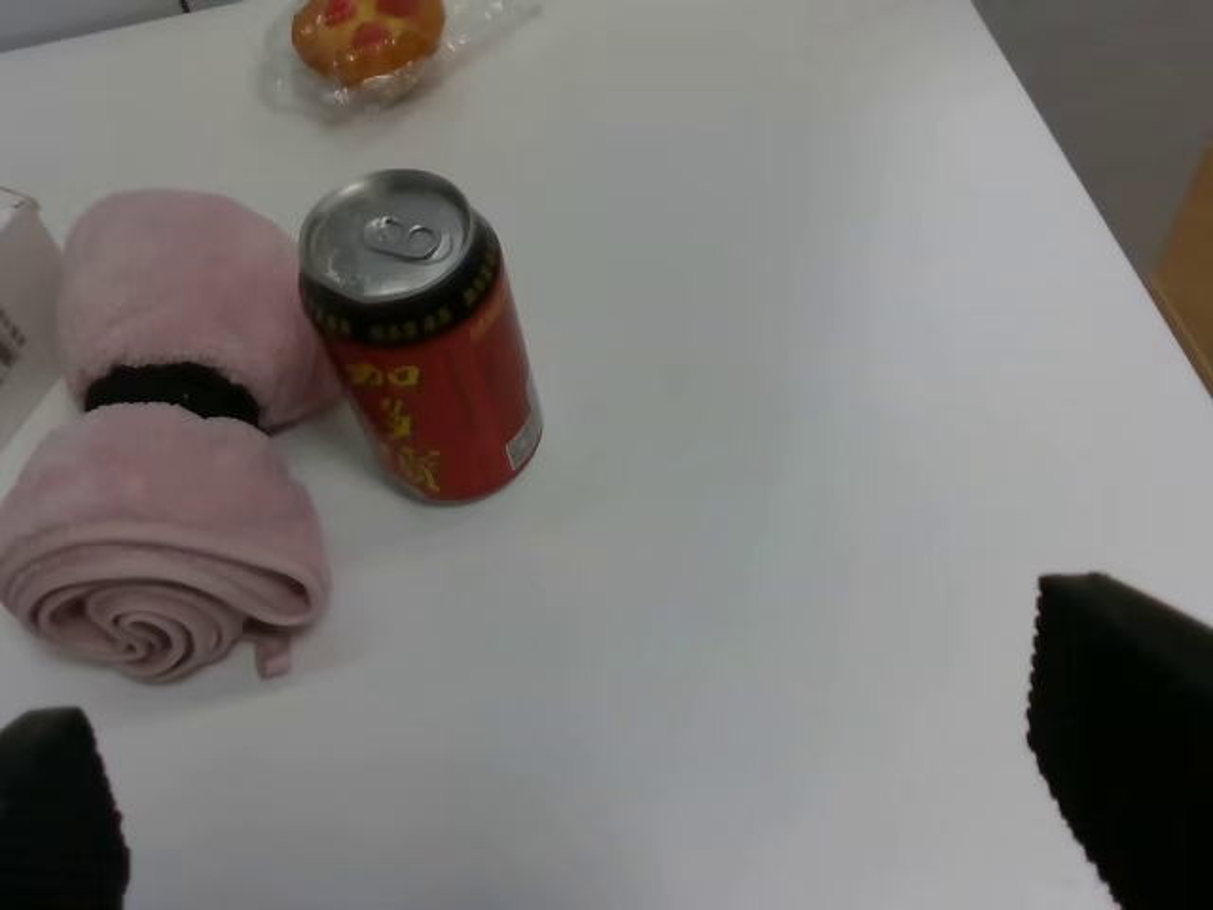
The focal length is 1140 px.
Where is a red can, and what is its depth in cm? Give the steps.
Position in the image: (421, 340)
Edge pixels: (342, 377), (510, 294)
Apparent span = sqrt((510 - 342)**2 + (377 - 294)**2) = 187 px
Real span ~ 5.5 cm
Depth = focal length * real span / apparent span = 1140 * 5.5 / 187 = 33.5 cm
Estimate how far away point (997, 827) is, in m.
0.324
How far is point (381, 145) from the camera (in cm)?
53.1
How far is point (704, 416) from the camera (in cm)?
42.1
